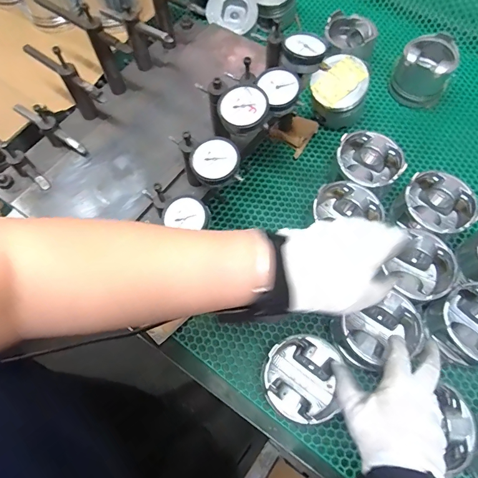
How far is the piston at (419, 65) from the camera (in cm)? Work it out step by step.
Endpoints: (442, 32), (406, 106)
Real span ≈ 15.2 cm
Span in pixels = √((442 - 406)² + (106 - 32)²) = 82 px
Focal length ≈ 360 px
Distance = focal length × real span / span in pixels = 360 × 15.2 / 82 = 66.7 cm
